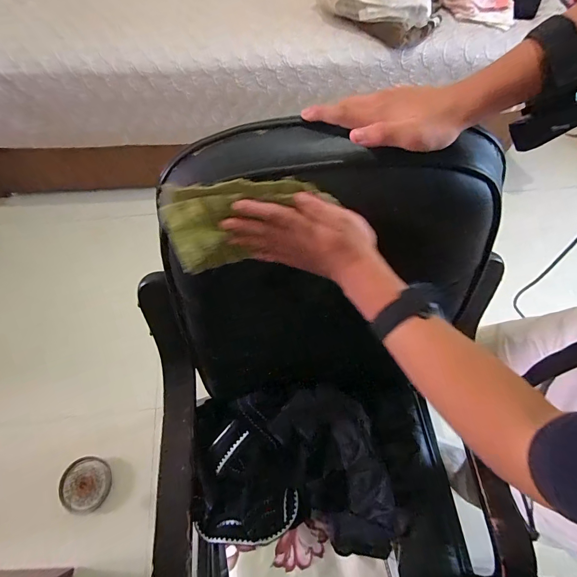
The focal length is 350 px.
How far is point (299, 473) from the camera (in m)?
0.591
